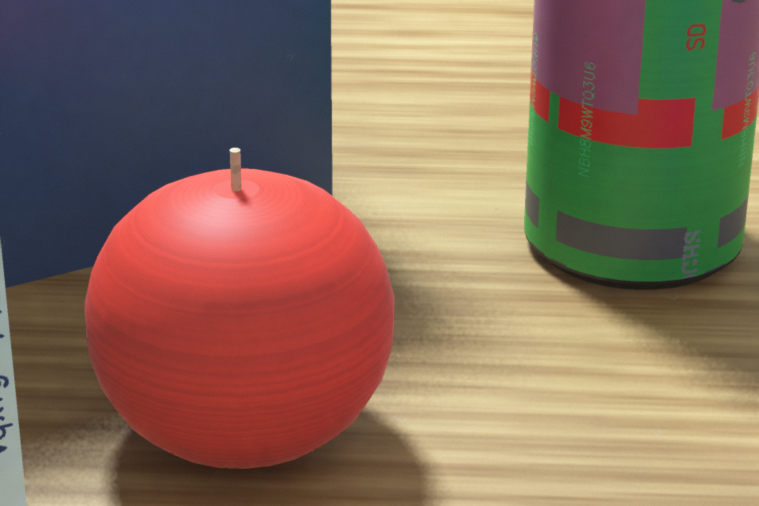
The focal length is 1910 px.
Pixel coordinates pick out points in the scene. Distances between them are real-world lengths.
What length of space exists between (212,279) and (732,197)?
7.18 inches

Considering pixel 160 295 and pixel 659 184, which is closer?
pixel 160 295

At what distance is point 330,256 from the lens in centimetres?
44.4

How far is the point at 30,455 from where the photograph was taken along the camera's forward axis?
18.79 inches

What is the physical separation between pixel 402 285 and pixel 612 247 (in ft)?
0.203

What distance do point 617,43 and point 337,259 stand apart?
0.119m

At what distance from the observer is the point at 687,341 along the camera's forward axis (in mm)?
529

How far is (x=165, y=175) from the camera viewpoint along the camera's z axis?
1.856 feet

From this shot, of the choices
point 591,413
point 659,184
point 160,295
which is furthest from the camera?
point 659,184

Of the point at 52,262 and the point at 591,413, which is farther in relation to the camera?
the point at 52,262

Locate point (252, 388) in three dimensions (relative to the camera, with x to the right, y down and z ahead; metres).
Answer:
(-0.029, 0.031, 0.435)

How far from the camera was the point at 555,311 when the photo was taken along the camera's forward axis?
0.543m

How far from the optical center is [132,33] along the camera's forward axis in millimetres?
541

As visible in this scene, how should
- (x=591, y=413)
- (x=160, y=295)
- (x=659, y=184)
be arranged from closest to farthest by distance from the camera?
1. (x=160, y=295)
2. (x=591, y=413)
3. (x=659, y=184)

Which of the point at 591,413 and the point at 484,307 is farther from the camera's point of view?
the point at 484,307

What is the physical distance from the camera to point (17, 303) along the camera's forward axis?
1.792 feet

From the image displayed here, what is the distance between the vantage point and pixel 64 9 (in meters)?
0.527

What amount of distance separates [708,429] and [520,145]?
0.179 metres

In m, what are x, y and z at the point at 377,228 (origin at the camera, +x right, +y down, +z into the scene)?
(-0.001, -0.008, 0.589)

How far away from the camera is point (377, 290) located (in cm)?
45.3

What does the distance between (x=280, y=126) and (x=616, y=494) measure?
17.5 cm

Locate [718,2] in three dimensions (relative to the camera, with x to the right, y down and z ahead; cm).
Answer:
(9.1, -6.7, 51.3)

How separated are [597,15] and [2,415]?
211mm
